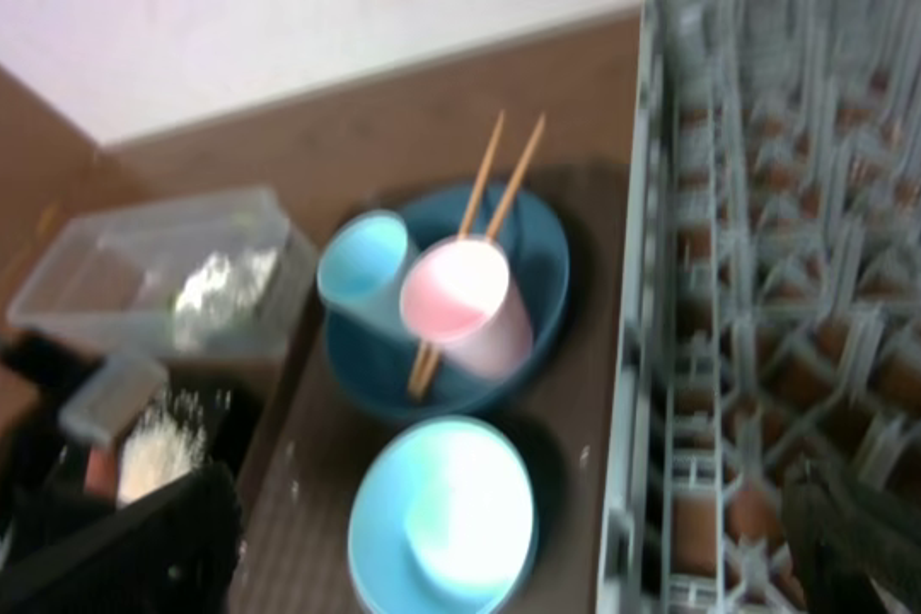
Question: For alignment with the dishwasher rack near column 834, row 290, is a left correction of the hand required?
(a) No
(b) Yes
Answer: (a) No

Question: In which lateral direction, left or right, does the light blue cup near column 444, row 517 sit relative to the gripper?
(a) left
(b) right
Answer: (a) left

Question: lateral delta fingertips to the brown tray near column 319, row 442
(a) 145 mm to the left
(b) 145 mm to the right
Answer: (a) 145 mm to the left

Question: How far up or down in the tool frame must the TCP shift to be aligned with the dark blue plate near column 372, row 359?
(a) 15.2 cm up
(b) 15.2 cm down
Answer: (b) 15.2 cm down

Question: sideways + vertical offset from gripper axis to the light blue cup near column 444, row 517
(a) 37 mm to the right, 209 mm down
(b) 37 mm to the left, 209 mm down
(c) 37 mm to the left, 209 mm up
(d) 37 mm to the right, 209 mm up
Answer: (b) 37 mm to the left, 209 mm down

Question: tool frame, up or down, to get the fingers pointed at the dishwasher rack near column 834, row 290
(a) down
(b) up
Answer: (a) down

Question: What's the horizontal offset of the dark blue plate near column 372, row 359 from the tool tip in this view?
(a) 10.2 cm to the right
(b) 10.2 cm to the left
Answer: (b) 10.2 cm to the left

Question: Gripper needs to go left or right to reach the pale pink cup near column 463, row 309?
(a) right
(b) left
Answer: (b) left

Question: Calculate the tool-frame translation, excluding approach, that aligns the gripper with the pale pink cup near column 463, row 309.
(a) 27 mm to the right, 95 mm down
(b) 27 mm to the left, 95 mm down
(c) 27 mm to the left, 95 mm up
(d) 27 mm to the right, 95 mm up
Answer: (b) 27 mm to the left, 95 mm down

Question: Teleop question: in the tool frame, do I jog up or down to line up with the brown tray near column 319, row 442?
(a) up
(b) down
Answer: (b) down

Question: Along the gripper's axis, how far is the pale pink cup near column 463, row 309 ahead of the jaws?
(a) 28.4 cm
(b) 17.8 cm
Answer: (a) 28.4 cm

